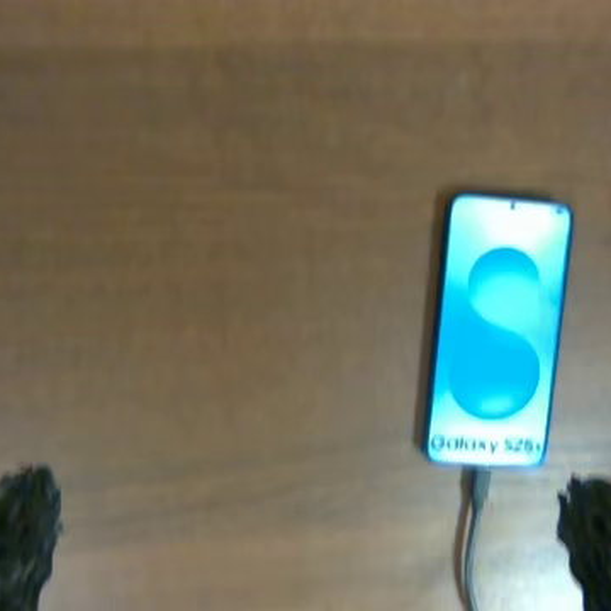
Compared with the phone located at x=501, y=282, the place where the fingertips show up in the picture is lower.
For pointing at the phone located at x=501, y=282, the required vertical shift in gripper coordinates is down.
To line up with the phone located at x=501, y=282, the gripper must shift right.
